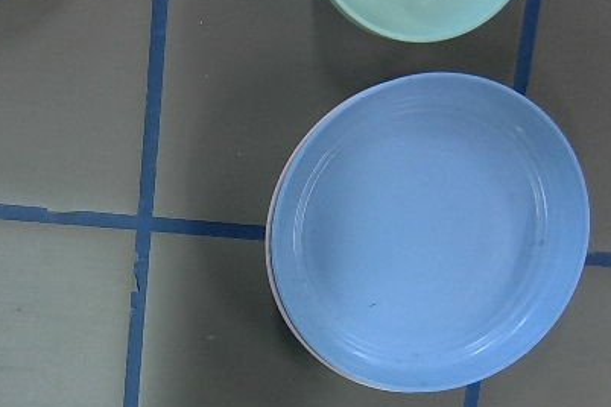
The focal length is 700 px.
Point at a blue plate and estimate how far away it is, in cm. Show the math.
Location: (427, 224)
Opposite edges: (268, 232), (587, 232)
Size in the image = 587 − 268 = 319 px
Real size ≈ 20.8 cm
Distance = focal length × real size / size in the image = 700 × 20.8 / 319 = 45.6 cm
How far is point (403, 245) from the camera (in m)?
0.482
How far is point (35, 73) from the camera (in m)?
0.456
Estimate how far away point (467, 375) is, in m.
0.476
